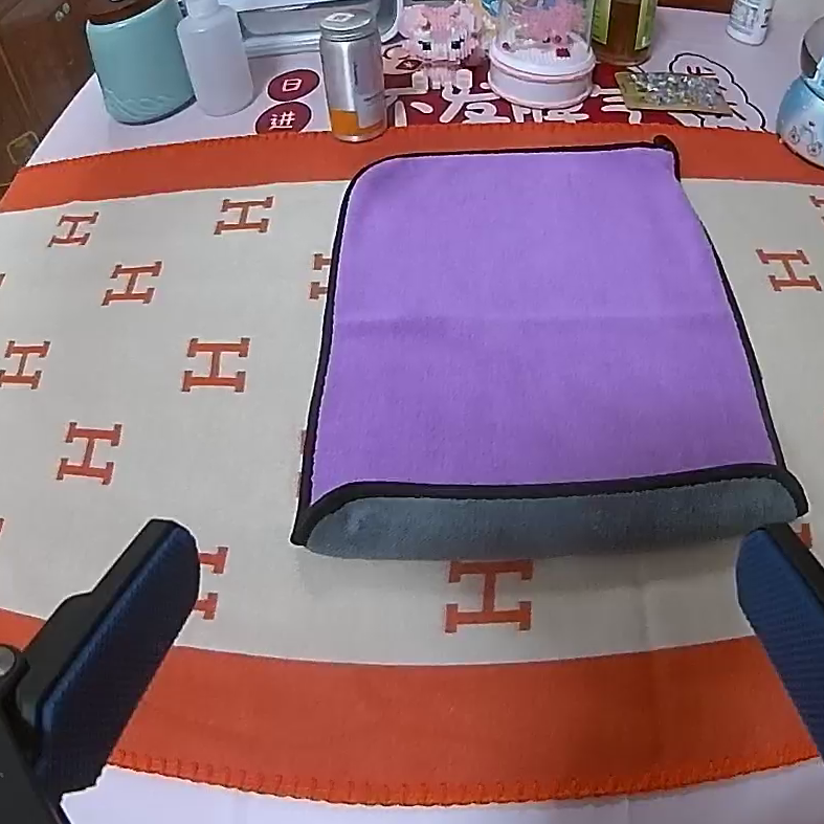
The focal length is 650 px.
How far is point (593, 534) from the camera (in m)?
0.328
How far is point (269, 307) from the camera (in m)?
0.449
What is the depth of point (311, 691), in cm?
29.8
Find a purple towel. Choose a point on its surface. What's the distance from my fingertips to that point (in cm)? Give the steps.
Where the fingertips would meet: pixel (460, 513), depth ≈ 13.1 cm
Purple towel: pixel (537, 351), depth ≈ 41.9 cm
Ahead = object depth - fingertip depth = 41.9 - 13.1 = 28.8 cm
Right of the fingertips ≈ 5.0 cm
Down from the fingertips ≈ -3.1 cm
Distance = sqrt(ahead^2 + right^2 + down^2) = sqrt(28.8^2 + 5.0^2 + (-3.1)^2) = 29.4 cm
